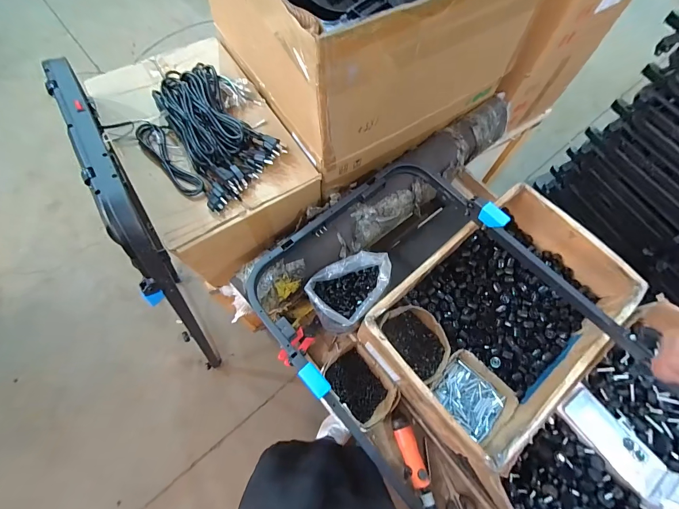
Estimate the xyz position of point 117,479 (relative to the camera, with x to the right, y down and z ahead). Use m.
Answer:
(-0.815, 0.826, 1.187)

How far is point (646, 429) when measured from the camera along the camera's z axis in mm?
688

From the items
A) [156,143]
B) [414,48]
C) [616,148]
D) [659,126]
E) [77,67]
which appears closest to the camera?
[414,48]

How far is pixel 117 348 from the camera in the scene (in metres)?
1.36

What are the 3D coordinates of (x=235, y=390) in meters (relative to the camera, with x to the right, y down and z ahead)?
(-0.438, 0.568, 1.353)

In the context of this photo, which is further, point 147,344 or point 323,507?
point 147,344

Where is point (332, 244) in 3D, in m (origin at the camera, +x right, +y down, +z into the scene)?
(-0.014, -0.021, 0.698)

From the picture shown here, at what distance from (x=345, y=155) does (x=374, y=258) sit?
22.5cm

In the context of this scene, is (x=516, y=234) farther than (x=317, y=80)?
Yes

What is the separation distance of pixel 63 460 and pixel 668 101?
236.4cm

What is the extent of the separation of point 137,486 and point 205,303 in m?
0.71

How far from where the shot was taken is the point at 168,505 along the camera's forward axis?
119.4 centimetres

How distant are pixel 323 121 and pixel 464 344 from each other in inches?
22.59

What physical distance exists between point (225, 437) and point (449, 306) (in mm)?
1085

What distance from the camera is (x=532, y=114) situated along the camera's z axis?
106.3 centimetres

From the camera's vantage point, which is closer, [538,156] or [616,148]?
[616,148]

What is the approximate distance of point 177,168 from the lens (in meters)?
0.68

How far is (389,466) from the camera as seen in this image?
0.73 m

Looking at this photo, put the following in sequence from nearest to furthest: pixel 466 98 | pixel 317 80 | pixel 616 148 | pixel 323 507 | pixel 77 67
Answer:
pixel 317 80 → pixel 323 507 → pixel 466 98 → pixel 616 148 → pixel 77 67

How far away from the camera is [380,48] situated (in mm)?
504

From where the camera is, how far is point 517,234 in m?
0.84

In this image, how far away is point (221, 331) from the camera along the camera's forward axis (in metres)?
1.41

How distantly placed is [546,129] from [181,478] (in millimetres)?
2656
